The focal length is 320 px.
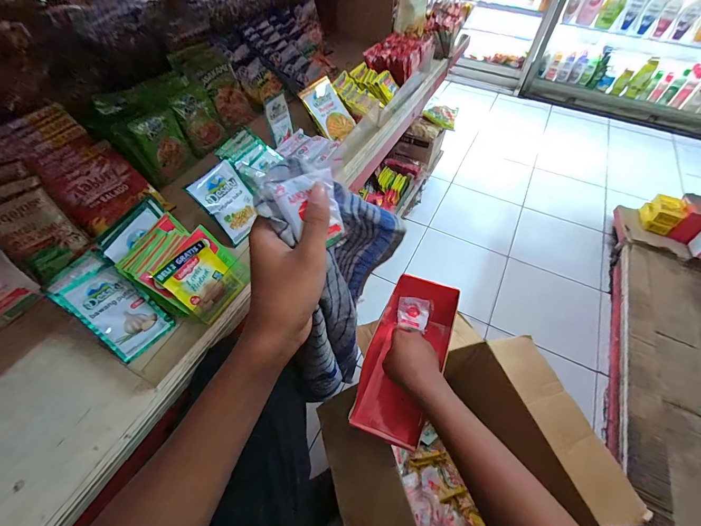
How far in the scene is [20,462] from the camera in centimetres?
31.7

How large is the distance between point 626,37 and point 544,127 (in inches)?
22.03

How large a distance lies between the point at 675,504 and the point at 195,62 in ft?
4.370

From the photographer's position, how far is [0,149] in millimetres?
428

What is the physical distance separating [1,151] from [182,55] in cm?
34.0

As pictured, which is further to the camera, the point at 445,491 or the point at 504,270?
the point at 504,270

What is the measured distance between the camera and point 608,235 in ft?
4.027

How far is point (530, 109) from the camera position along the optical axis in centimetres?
189.0

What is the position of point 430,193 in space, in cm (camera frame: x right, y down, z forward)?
(34.2, -29.5, 134.9)

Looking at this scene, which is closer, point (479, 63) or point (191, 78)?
point (191, 78)

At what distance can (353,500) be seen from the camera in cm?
50.2

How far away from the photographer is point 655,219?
3.700 ft

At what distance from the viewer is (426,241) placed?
3.865 feet

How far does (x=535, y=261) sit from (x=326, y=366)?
1040mm

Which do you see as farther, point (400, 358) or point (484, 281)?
point (484, 281)

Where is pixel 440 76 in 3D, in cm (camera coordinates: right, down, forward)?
(26.1, -53.9, 91.9)

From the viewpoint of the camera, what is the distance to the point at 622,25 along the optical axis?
1622mm

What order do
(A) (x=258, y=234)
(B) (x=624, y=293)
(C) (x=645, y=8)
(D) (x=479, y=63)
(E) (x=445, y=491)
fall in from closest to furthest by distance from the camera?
(A) (x=258, y=234) → (E) (x=445, y=491) → (B) (x=624, y=293) → (C) (x=645, y=8) → (D) (x=479, y=63)

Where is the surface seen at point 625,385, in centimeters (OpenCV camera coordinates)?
(70.4, 31.4, 81.2)

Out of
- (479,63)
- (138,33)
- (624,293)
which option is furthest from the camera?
(479,63)

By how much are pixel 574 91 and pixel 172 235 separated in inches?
92.05

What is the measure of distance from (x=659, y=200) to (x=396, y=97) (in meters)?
1.125

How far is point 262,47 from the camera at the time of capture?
28.91 inches
